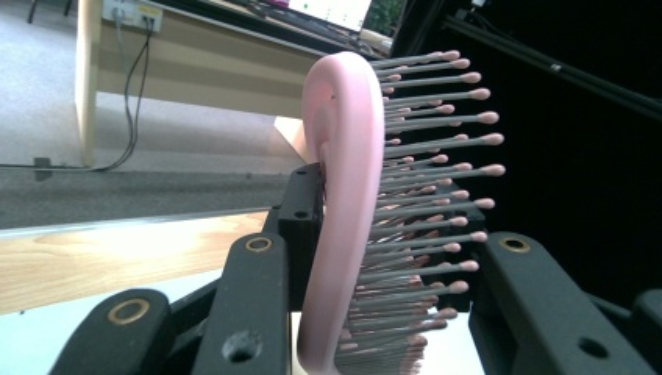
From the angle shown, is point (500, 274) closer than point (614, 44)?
Yes

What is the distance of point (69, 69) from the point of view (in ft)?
6.437

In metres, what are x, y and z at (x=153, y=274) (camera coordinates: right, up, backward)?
(-0.186, -0.091, -0.354)

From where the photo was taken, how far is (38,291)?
0.295 metres

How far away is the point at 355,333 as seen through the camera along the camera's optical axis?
83 millimetres

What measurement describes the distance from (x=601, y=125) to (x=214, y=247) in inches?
45.24

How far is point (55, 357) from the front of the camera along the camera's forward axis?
0.820 ft

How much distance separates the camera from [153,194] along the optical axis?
1429mm

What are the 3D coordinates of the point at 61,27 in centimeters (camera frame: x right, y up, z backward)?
(-191.6, 114.1, -239.4)

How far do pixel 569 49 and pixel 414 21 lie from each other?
538 mm

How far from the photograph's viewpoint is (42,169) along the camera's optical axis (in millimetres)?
1301

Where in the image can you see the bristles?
(437, 196)

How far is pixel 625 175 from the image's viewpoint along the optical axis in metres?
0.970

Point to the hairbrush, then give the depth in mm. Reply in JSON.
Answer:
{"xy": [344, 227], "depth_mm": 65}

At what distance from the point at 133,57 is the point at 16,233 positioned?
110.7 cm

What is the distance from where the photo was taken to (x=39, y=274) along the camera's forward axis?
0.308 meters

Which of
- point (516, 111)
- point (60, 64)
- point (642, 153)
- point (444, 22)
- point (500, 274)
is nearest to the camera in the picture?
point (500, 274)

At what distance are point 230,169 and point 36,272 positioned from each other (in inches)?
59.61

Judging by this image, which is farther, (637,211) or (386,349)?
(637,211)
